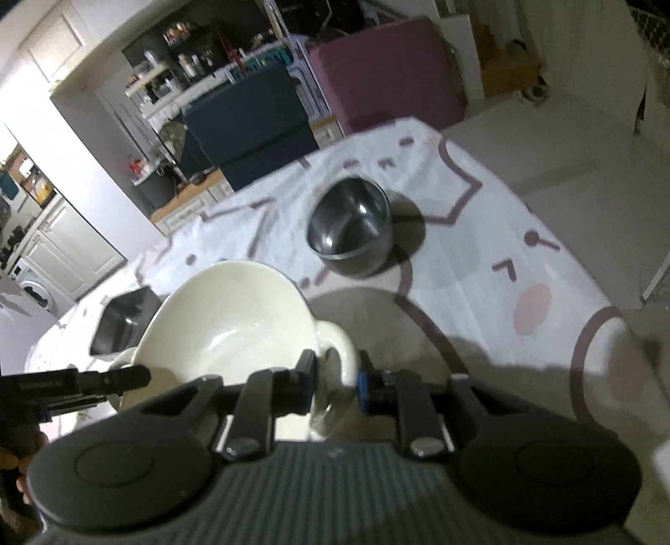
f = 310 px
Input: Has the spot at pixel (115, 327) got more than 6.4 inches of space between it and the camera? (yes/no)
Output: yes
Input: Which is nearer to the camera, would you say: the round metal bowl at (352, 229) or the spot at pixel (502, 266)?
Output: the spot at pixel (502, 266)
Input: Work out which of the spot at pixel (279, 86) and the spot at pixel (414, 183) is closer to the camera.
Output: the spot at pixel (414, 183)
